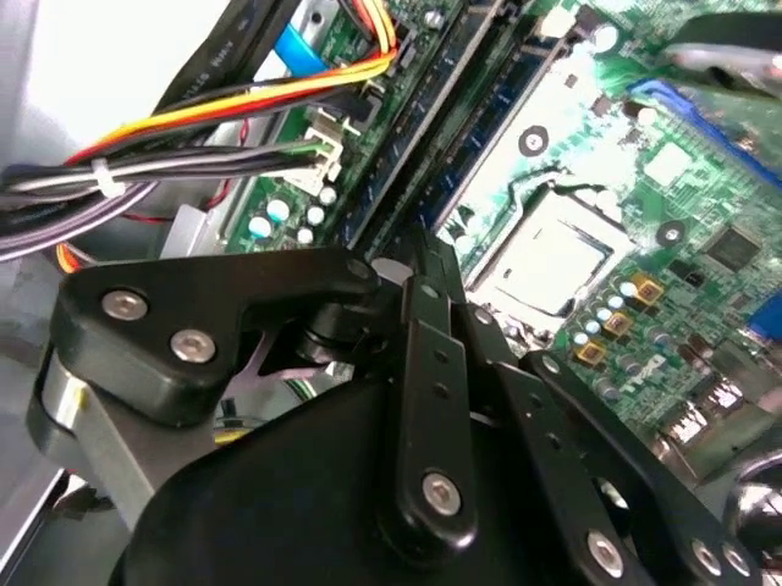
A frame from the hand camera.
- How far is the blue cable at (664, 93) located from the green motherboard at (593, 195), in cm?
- Around 4.2 cm
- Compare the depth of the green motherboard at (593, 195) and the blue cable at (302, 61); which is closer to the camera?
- The blue cable
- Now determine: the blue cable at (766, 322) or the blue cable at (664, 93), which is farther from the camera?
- The blue cable at (766, 322)
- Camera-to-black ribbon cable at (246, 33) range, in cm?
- Around 10.6 cm
